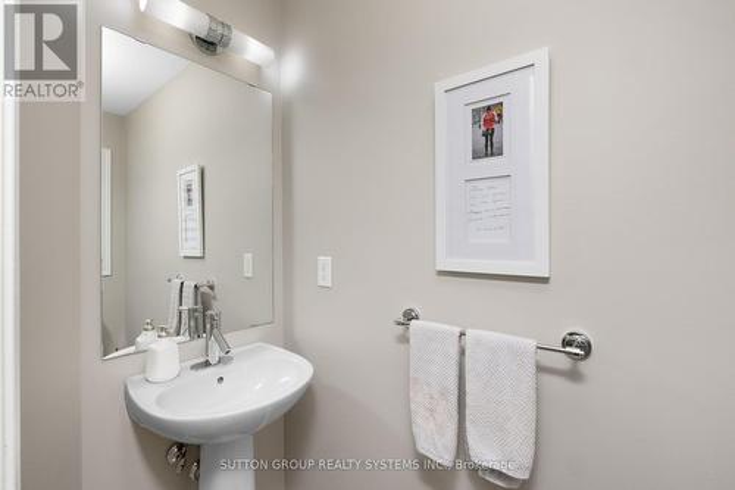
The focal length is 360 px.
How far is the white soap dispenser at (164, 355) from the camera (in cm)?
111.4
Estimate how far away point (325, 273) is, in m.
1.413
